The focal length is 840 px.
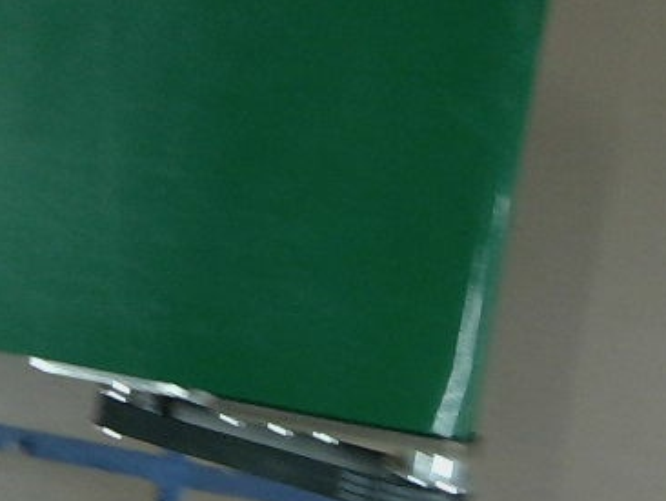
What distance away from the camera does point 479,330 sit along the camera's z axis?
0.252 m

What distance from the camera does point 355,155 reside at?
0.814 ft

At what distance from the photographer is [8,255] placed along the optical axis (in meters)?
0.249

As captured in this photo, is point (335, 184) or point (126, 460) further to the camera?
point (126, 460)

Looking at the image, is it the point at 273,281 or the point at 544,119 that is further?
the point at 544,119

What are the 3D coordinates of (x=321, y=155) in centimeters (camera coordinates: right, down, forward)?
(-0.4, -2.8, 24.8)

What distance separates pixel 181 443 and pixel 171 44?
0.418 feet

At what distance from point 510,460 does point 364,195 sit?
0.139 m

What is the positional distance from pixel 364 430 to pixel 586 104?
0.511ft

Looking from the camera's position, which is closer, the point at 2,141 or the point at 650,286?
the point at 2,141

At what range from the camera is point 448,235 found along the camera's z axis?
0.818 feet

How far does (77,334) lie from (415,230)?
10.5cm

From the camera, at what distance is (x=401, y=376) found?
9.88 inches

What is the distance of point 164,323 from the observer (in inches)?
9.84

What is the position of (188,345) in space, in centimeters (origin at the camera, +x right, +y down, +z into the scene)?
(-4.3, 2.8, 25.0)

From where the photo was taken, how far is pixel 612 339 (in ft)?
1.070

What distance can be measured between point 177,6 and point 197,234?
67mm

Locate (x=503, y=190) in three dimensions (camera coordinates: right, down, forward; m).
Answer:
(0.050, -0.018, 0.250)

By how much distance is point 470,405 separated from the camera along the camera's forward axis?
25.5 centimetres

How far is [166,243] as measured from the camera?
0.249 metres

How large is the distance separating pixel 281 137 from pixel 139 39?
5.1 cm
